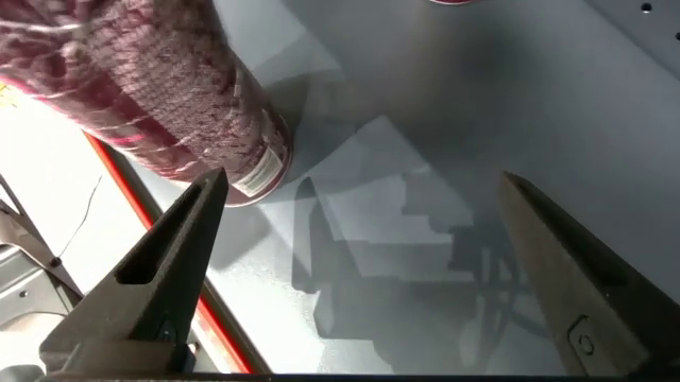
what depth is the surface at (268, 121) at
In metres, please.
Maybe 0.174m.
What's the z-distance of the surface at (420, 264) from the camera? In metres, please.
Somewhere near 0.200m.
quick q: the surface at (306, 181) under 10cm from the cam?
no
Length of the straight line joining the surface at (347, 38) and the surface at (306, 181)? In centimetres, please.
Around 10.4cm.
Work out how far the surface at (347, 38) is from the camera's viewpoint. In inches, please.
9.3in from the camera.
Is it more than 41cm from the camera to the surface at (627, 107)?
no
